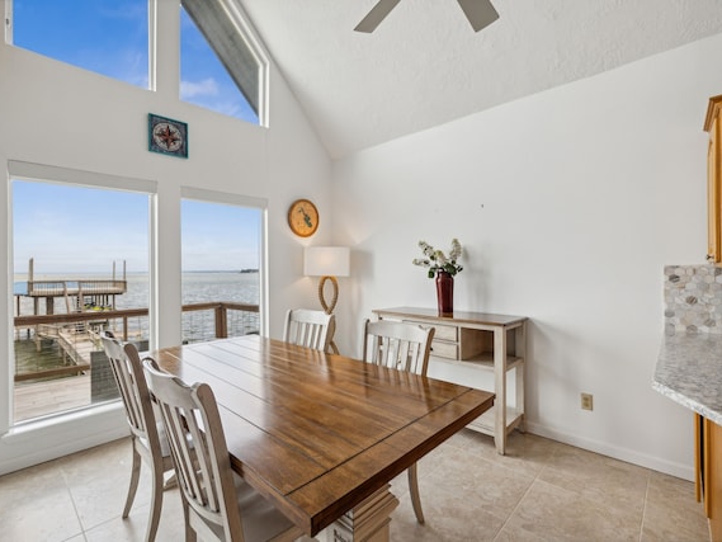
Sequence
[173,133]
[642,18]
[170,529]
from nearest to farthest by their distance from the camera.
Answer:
[170,529] → [642,18] → [173,133]

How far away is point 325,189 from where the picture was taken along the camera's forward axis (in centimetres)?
425

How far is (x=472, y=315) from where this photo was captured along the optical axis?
289 cm

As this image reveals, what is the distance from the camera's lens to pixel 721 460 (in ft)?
3.98

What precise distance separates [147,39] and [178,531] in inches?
138

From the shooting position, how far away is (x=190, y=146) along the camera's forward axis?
310cm

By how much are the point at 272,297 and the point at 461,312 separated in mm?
1884

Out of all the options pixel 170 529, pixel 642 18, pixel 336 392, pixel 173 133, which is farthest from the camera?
pixel 173 133

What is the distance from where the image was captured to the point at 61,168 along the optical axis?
246 cm

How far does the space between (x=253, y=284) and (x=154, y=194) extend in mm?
1253

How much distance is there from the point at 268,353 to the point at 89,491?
129 centimetres

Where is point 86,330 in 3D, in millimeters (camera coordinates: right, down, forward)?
(-2110, 459, 2735)

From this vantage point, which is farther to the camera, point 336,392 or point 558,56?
point 558,56

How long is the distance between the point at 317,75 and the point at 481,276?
2.48 meters

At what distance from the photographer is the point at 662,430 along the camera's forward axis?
228 centimetres

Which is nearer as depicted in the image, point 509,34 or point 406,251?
point 509,34

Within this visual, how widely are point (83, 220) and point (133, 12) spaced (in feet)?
5.72

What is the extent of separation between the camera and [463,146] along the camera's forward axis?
3.16 metres

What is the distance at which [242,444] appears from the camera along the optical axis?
1067mm

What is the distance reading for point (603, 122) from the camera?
97.9 inches

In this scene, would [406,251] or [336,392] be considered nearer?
[336,392]

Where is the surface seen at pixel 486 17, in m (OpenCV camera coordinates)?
(0.55, -1.12, 1.62)

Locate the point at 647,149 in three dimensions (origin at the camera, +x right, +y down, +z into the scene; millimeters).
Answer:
(1787, -761, 2323)
